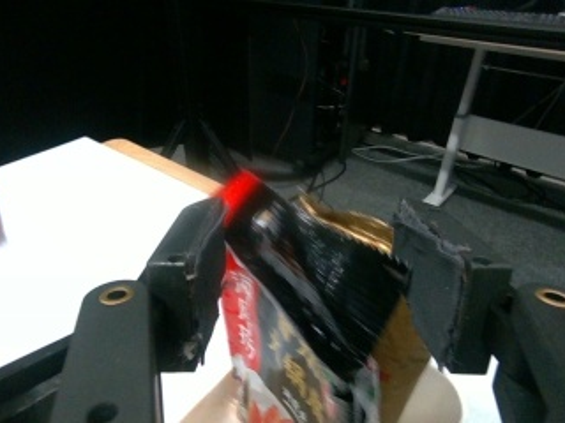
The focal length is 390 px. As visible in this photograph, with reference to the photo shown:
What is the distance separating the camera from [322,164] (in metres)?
1.921

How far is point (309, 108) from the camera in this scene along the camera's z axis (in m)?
1.644

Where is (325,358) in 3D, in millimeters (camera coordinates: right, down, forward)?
(11, 37, 97)

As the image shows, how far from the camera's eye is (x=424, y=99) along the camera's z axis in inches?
80.93

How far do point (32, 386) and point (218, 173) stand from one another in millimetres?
1839

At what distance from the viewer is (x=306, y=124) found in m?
1.692

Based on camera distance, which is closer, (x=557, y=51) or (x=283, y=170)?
(x=557, y=51)

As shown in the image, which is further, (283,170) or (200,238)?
(283,170)

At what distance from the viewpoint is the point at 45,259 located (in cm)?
43.9

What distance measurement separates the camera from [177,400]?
306 millimetres

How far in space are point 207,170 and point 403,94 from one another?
1143 millimetres

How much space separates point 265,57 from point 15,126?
3.017 feet

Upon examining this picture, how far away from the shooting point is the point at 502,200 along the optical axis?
1753 mm

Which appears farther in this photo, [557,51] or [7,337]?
[557,51]

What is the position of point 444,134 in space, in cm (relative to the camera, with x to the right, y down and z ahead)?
(87.1, -41.5, 209.3)

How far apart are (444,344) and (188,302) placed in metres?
0.052

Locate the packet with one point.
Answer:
(313, 298)

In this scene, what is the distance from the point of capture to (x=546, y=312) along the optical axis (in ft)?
0.207
